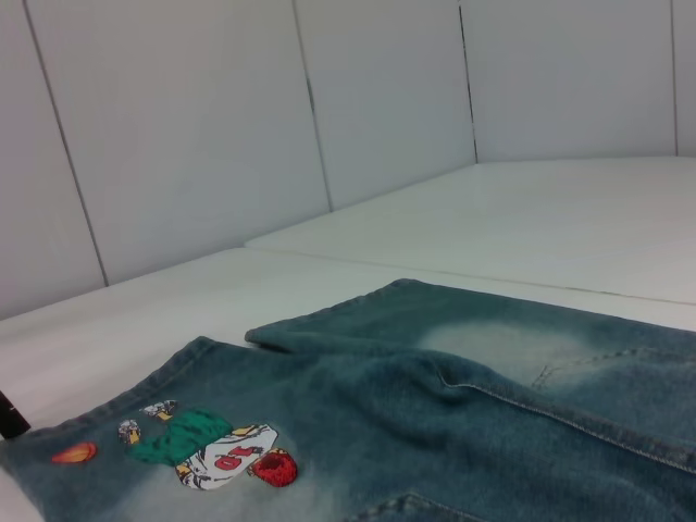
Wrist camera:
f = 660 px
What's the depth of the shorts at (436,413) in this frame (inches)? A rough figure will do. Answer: That's 14 inches.
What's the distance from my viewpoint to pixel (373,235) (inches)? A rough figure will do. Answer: 36 inches, roughly.
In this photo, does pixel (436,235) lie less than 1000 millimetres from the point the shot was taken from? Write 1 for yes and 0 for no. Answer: 1
